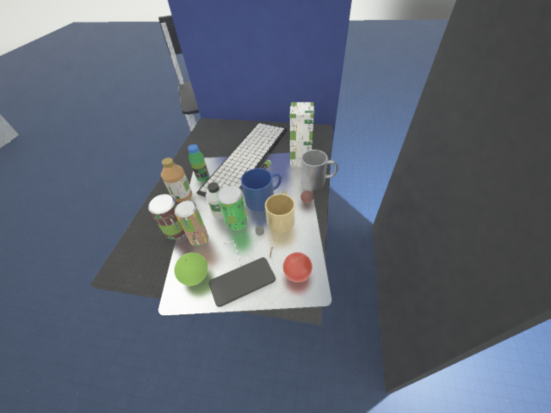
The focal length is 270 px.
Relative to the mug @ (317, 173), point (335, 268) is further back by 0.59m.
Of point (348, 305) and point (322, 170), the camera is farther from point (348, 305).
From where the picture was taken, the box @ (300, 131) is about 0.82m away.
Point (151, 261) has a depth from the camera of 0.71m.
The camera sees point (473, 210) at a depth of 0.57m.
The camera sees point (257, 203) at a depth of 0.78m.
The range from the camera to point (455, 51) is 0.72m.
